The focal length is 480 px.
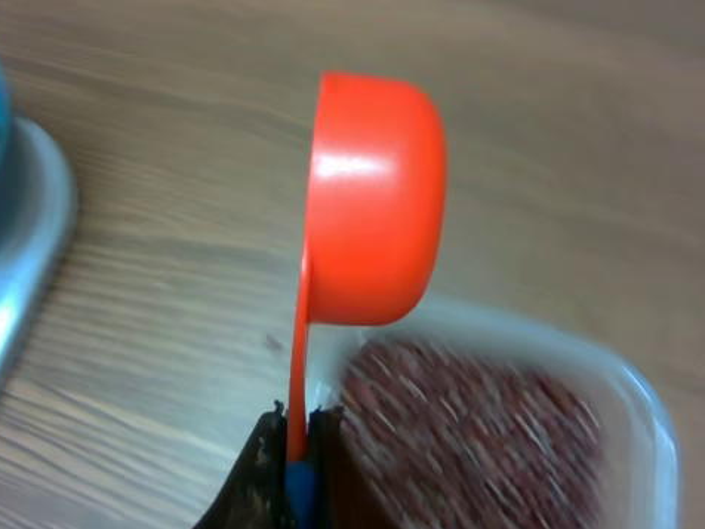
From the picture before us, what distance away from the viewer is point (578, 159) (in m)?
0.347

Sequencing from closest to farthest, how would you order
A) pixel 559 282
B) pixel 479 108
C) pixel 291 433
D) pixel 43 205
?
pixel 291 433 < pixel 43 205 < pixel 559 282 < pixel 479 108

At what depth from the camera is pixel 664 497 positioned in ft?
0.694

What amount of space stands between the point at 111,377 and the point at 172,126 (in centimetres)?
17.8

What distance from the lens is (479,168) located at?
340 mm

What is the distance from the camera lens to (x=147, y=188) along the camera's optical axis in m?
0.319

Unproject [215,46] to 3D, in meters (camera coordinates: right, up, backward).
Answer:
(-0.106, 0.168, -0.361)

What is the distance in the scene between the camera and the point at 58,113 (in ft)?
1.093

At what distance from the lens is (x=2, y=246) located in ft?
0.834

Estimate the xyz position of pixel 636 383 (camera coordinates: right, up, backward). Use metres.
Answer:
(0.126, -0.053, -0.226)

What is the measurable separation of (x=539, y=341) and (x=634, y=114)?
220 mm

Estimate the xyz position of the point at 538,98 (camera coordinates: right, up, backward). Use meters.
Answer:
(0.134, 0.121, -0.362)

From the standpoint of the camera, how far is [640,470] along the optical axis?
0.223 m

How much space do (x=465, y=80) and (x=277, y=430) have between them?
0.340 metres

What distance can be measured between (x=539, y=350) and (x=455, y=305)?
0.069 m

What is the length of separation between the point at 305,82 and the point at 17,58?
8.86 inches

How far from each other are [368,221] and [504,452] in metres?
0.202

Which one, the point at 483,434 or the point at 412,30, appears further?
the point at 412,30

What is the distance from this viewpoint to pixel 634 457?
0.748 ft

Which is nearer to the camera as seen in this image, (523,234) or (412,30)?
(523,234)

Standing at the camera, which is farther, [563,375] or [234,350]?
[234,350]

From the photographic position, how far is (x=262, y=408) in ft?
0.916

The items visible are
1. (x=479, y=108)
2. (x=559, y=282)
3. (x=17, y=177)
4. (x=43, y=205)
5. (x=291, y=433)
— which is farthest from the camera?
(x=479, y=108)
